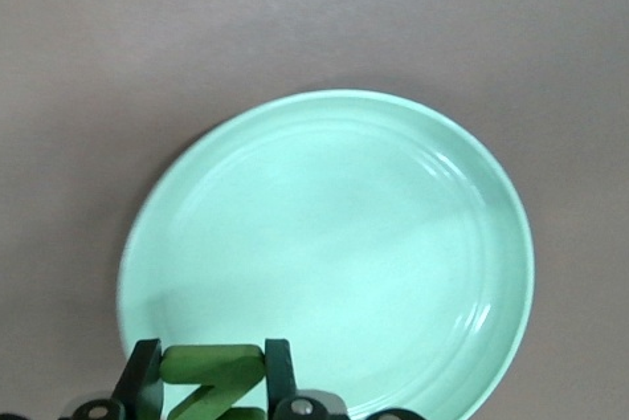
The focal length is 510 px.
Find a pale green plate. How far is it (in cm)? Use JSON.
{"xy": [338, 223], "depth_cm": 25.7}
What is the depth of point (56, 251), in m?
0.252
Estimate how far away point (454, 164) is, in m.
0.246
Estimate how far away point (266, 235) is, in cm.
25.5
